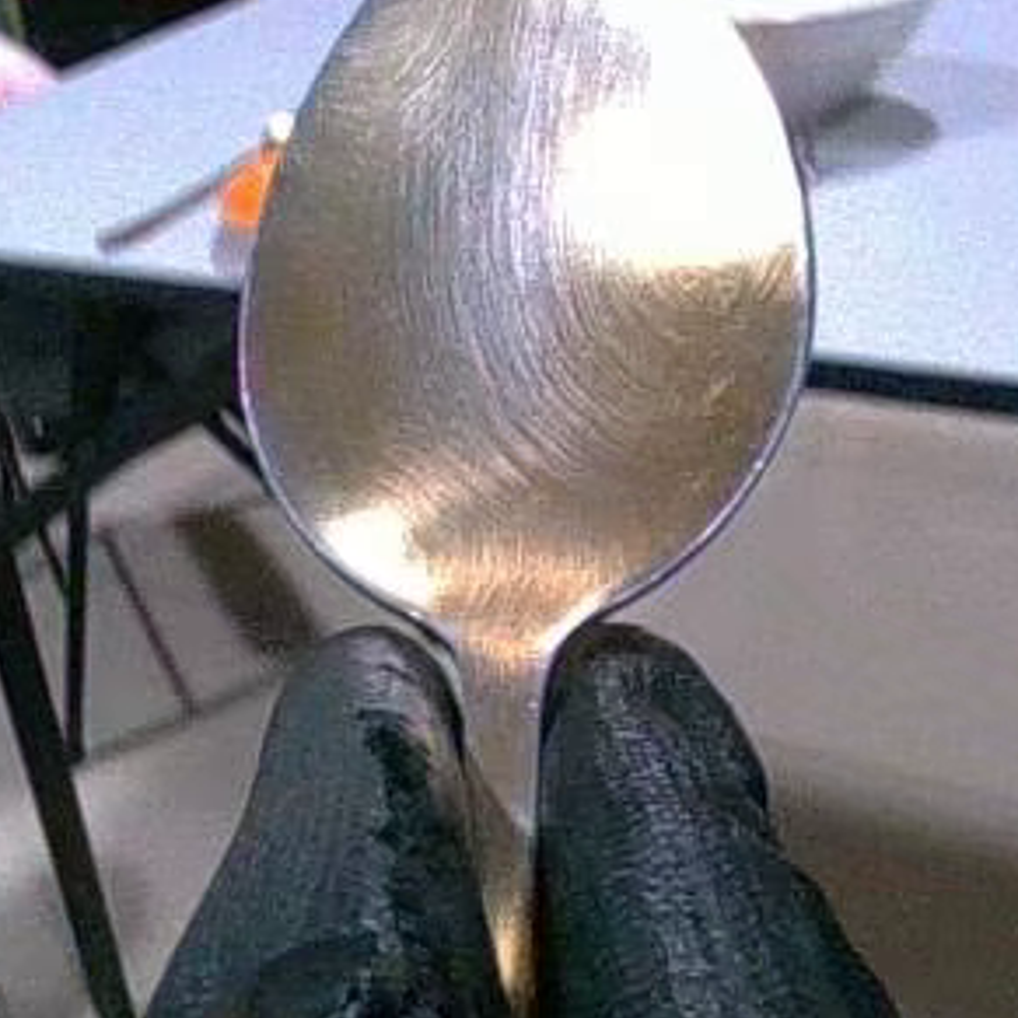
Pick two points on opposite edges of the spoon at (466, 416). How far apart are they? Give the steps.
Real span ≈ 4.3 cm
Edge pixels: (243, 319), (714, 525)
Span in the image = √((714 - 243)² + (525 - 319)²) = 514 px
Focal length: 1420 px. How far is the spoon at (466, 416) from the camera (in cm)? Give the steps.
Distance = focal length × real span / span in the image = 1420 × 4.3 / 514 = 11.9 cm
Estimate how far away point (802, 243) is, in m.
0.109
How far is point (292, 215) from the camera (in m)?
0.122
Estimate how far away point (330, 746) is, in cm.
8.3
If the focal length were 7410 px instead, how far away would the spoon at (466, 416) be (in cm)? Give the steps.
Distance = focal length × real span / span in the image = 7410 × 4.3 / 514 = 62.0 cm
